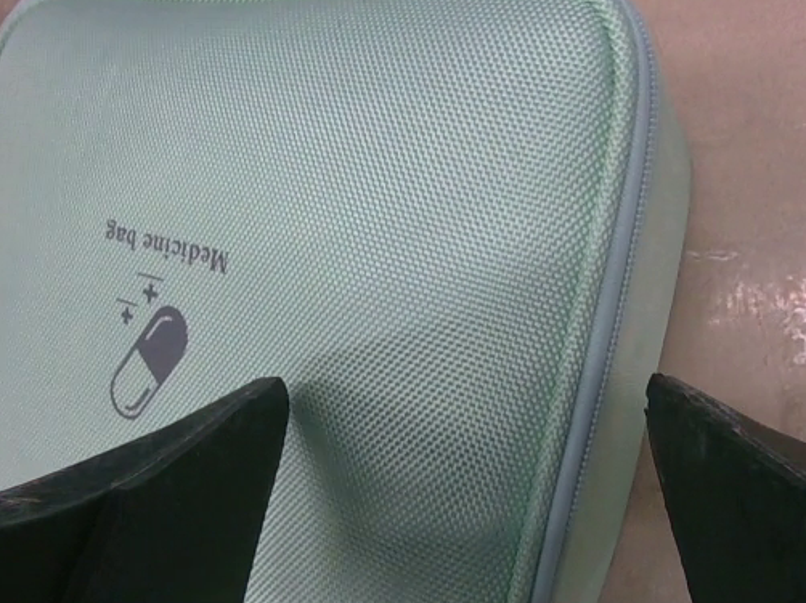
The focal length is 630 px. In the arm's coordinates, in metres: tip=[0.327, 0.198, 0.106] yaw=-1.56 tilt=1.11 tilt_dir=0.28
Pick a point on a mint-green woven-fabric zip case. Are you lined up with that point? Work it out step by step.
Mint-green woven-fabric zip case: at (394, 185)
Spot straight below the gripper: (462, 392)
Offset right in the image ≈ -0.010 m
Offset up in the image ≈ 0.049 m
Image right, in the arm's axes = (cos(yaw), sin(yaw)) = (cos(-1.56), sin(-1.56)) = (0.011, -1.000)
Image up, in the arm's axes = (-sin(yaw), cos(yaw)) = (1.000, 0.011)
Move = offset right × image right + offset up × image up = -0.010 × (0.011, -1.000) + 0.049 × (1.000, 0.011) = (0.049, 0.011) m
Target = tip + move = (0.327, 0.198) + (0.049, 0.011) = (0.376, 0.209) m
Length of the move = √(0.049² + 0.011²) = 0.050 m
Lined up (within 0.02 m)? 0.050 ≥ 0.02, so no
